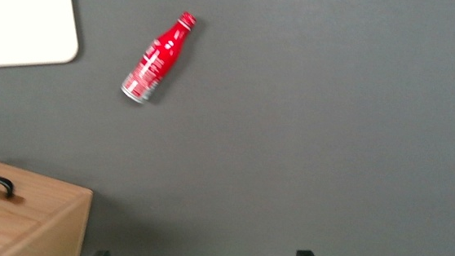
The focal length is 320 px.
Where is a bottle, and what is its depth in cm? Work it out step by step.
Pixel: (162, 54)
Edge pixels: (130, 97), (190, 15)
Apparent size = √((190 − 130)² + (97 − 15)²) = 102 px
Actual size ≈ 18.9 cm
Depth = focal length × actual size ÷ apparent size = 320 × 18.9 ÷ 102 = 59.3 cm
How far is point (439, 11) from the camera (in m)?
0.594
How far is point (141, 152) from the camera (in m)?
0.657
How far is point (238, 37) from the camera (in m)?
0.608
